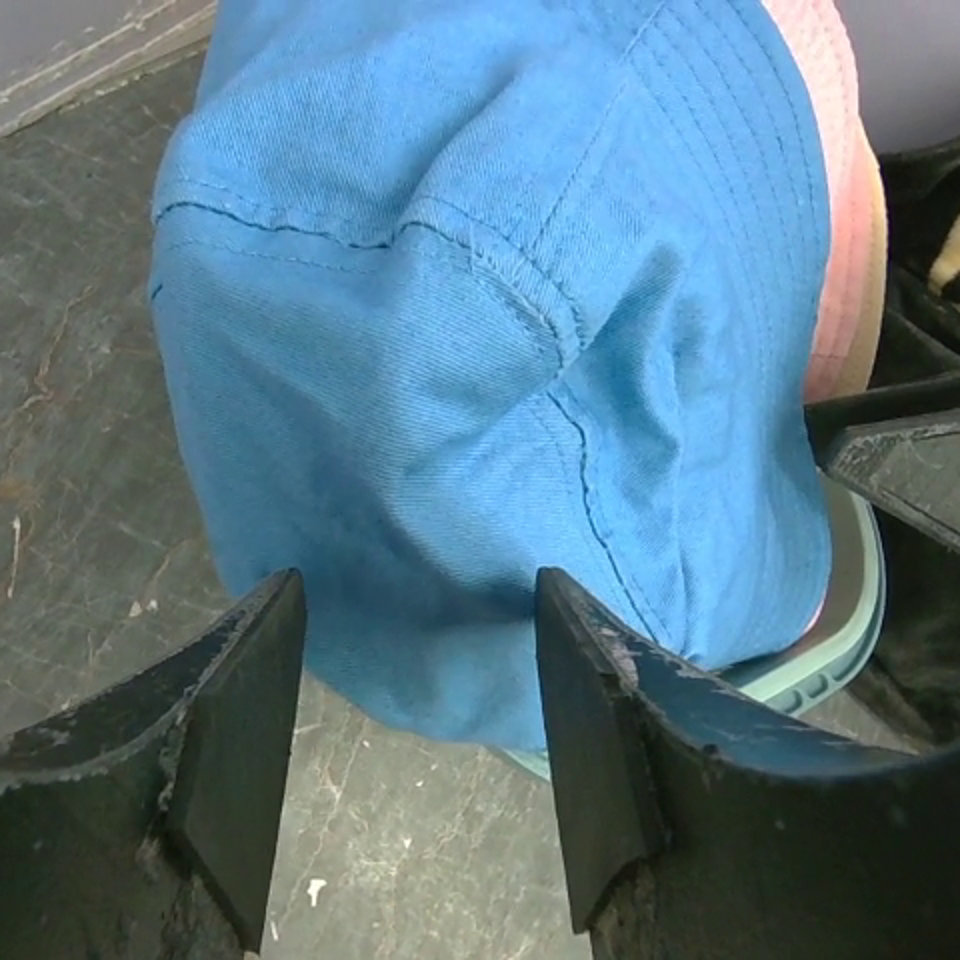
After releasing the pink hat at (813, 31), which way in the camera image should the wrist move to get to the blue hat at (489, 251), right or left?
Left
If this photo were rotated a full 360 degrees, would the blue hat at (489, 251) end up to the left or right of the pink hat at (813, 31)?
Left
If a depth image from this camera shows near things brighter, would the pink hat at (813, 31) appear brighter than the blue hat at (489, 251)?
No
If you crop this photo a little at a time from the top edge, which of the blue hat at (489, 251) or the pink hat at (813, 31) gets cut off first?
The pink hat
